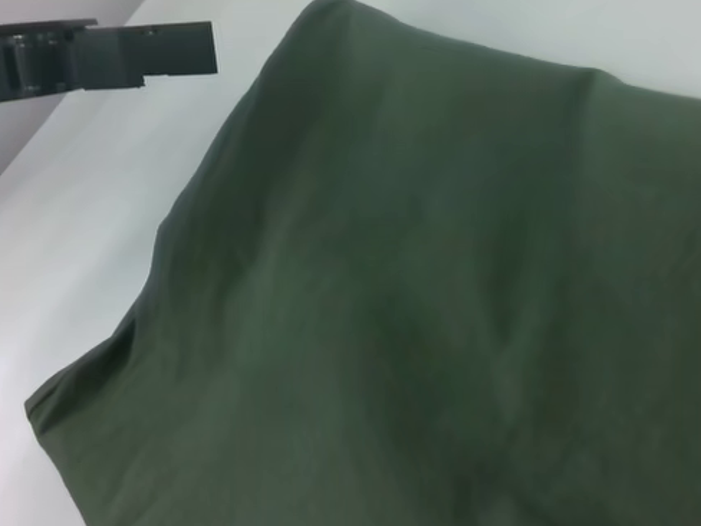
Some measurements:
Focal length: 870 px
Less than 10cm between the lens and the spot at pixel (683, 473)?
no
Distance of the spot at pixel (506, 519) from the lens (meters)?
0.216
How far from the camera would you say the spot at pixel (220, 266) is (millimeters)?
345
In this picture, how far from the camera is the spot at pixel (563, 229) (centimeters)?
25.1
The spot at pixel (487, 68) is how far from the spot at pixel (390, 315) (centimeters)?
10.7
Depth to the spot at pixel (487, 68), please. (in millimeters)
319
